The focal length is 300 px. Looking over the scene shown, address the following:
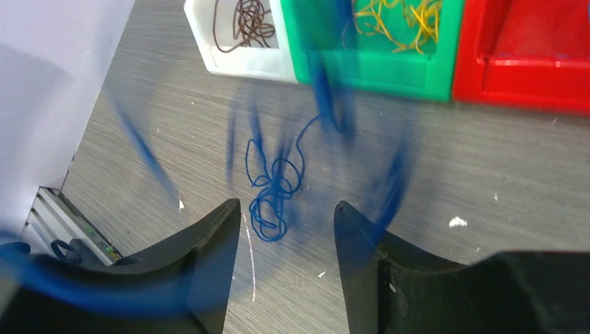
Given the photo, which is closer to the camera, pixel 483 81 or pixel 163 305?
pixel 163 305

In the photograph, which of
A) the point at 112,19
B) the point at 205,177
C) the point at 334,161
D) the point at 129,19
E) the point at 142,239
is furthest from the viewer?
the point at 112,19

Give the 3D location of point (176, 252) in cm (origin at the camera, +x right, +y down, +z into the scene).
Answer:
(-3.1, 2.2, 8.1)

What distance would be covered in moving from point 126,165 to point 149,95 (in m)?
0.11

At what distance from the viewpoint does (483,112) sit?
20.1 centimetres

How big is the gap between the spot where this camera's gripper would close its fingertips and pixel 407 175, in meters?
0.11

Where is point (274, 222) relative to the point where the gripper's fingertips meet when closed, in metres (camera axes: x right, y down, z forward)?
(-0.012, 0.029, 0.124)

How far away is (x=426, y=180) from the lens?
212 millimetres

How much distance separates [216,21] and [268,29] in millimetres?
55

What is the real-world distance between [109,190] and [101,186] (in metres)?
0.03

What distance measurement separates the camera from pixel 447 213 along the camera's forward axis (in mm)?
200

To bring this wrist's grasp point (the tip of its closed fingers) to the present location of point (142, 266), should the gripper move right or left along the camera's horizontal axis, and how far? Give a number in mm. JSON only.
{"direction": "left", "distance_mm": 30}

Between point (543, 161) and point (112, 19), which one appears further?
point (112, 19)

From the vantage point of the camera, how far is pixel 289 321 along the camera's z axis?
9.65 inches

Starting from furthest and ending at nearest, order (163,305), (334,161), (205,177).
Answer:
(205,177) → (334,161) → (163,305)

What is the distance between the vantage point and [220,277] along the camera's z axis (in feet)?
0.36

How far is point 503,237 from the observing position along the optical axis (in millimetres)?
181

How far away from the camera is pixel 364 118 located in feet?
0.81

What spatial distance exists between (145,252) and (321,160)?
19.2cm

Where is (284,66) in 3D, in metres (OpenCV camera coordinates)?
(-0.005, -0.087, 0.252)

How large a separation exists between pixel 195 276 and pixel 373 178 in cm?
17.9

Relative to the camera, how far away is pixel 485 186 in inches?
7.56

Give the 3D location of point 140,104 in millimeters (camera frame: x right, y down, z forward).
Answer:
(-224, -99, 445)

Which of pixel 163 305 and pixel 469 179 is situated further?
pixel 469 179

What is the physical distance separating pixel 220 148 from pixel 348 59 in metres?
0.17

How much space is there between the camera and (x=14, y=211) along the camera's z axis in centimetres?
56.3

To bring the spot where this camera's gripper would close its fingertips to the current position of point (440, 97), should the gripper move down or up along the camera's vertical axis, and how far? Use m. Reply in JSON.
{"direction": "up", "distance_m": 0.065}
